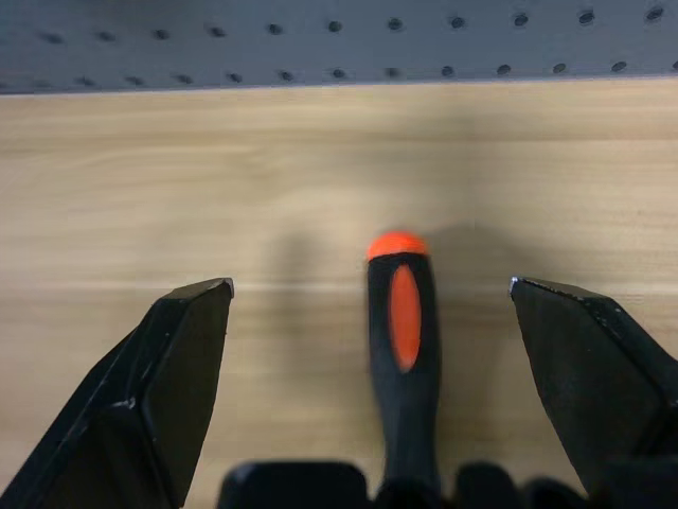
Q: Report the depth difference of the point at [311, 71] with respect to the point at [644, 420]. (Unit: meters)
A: 0.126 m.
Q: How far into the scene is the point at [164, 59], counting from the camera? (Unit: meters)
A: 0.188 m.
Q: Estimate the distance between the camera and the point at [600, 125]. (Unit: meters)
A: 0.176 m.
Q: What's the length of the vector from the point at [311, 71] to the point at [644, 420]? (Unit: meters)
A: 0.176 m.
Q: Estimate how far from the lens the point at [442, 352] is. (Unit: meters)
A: 0.147 m.
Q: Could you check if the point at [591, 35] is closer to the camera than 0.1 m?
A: No.
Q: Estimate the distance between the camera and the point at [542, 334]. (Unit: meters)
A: 0.090 m.
